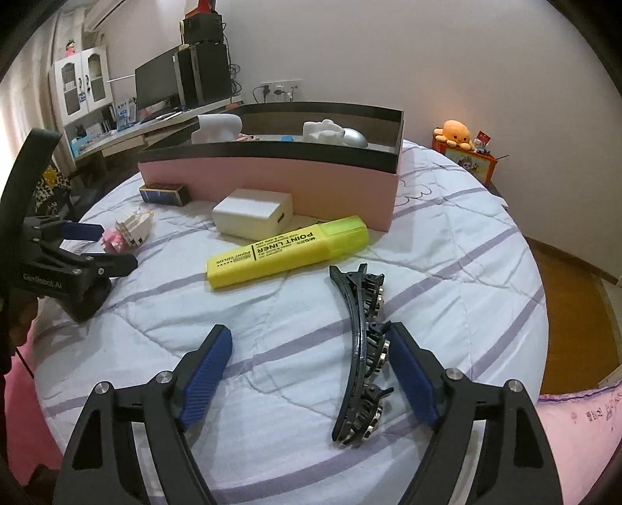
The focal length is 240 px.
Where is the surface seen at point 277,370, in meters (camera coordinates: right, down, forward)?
(-0.013, 0.046, 0.099)

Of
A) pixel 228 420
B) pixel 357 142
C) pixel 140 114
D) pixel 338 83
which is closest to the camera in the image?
pixel 228 420

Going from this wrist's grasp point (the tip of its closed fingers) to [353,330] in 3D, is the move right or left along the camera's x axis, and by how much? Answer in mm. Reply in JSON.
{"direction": "right", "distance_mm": 21}

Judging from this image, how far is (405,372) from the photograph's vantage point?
0.272 feet

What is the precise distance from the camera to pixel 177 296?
0.436ft

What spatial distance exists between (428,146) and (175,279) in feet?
4.53

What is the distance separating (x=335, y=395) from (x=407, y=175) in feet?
0.77

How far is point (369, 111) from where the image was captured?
0.970 ft

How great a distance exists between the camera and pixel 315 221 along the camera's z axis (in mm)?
180

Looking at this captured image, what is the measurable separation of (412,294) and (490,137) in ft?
4.49

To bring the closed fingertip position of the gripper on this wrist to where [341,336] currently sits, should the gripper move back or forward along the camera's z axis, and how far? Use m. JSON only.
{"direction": "back", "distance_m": 0.019}

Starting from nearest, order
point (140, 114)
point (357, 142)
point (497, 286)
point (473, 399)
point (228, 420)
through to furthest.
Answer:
point (473, 399), point (228, 420), point (497, 286), point (357, 142), point (140, 114)

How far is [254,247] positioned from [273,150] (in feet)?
0.24

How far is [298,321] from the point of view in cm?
11.8

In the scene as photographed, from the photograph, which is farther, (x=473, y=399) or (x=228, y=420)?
(x=228, y=420)

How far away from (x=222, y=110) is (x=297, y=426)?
1391mm

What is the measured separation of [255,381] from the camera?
0.10m

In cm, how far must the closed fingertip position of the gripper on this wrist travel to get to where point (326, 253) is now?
4.7

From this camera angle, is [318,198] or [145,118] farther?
[145,118]

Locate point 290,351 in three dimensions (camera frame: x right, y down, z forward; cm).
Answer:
(-0.7, 3.9, 10.6)

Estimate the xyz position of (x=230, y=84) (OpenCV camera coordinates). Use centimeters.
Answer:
(-43.7, -105.5, 104.1)

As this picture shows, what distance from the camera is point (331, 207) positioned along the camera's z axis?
0.17 meters

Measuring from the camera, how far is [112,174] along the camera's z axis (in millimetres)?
1597

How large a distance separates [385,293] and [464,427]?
88 millimetres

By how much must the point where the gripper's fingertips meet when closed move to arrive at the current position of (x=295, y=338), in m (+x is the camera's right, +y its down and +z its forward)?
(-0.006, -0.002, -0.018)

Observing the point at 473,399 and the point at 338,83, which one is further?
the point at 338,83

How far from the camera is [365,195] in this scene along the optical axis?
15.5cm
